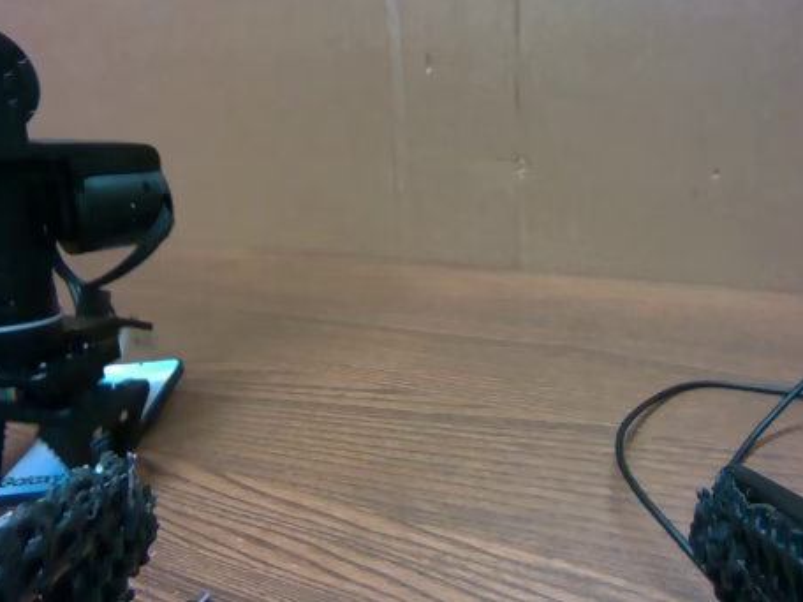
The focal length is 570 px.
**Checking alignment with the phone at 39,470: does the arm go left or right? Answer in a sentence.**
The lateral correction needed for the phone at 39,470 is to the left.

**Going 30 cm along the direction the fingers point: short of the phone at 39,470 still?**
no

